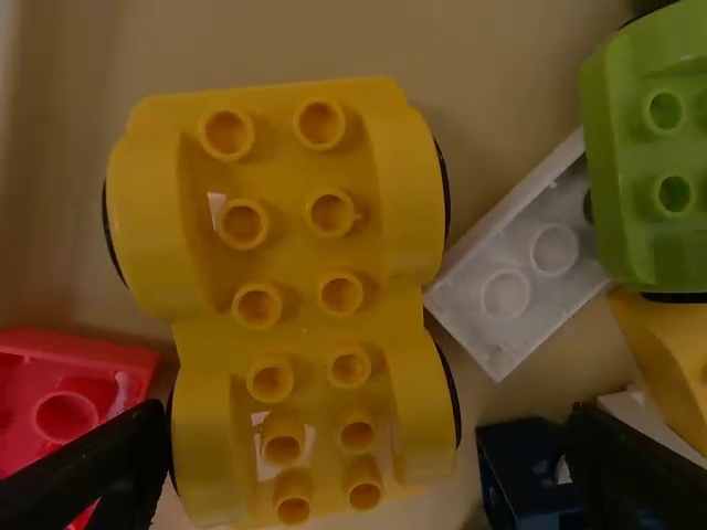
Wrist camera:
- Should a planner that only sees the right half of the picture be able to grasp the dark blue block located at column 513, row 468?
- yes
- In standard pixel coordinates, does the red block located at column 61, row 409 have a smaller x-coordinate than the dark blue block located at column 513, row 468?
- yes
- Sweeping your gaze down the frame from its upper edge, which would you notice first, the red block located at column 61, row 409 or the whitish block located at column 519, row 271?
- the whitish block
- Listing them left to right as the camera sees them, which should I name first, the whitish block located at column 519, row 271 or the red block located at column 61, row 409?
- the red block
